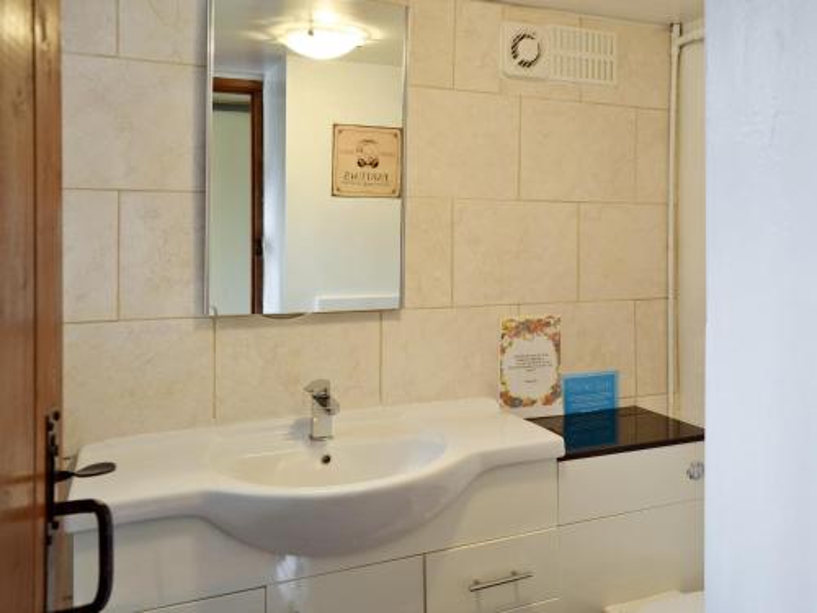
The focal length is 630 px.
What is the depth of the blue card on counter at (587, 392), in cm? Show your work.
Edges: (562, 392), (618, 392)
True span ≈ 16.9 cm
Apparent span = 618 - 562 = 56 px
Depth = focal length × true span / apparent span = 630 × 16.9 / 56 = 190.1 cm
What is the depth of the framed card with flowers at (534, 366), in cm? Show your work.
Edges: (529, 316), (531, 417)
True span ≈ 29.4 cm
Apparent span = √((531 - 529)² + (417 - 316)²) = 101 px
Depth = focal length × true span / apparent span = 630 × 29.4 / 101 = 183.4 cm
